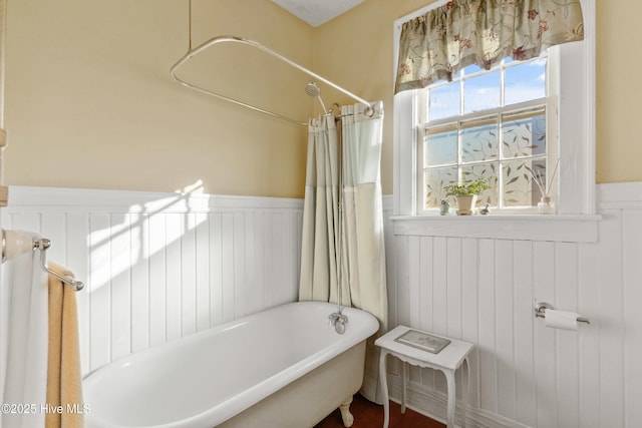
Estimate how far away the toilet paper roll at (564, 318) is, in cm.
135.0
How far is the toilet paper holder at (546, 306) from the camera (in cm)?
145.4
